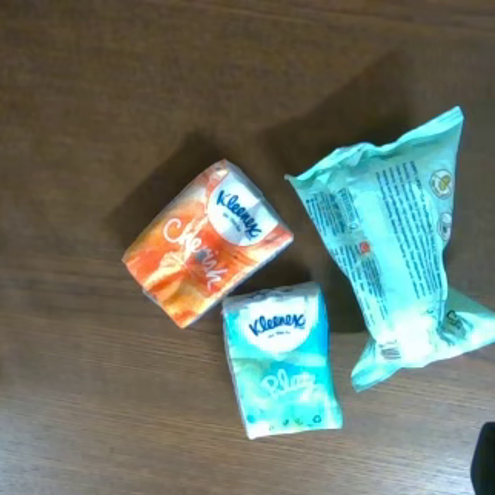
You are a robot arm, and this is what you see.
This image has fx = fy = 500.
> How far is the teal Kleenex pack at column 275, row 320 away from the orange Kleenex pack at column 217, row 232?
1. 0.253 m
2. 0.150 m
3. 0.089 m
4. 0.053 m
4
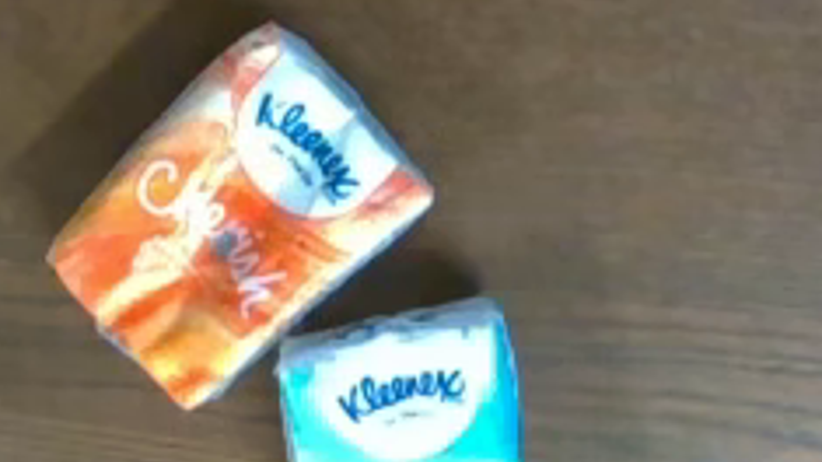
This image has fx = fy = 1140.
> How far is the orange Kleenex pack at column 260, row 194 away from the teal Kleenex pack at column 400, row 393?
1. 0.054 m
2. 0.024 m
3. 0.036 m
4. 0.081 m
1
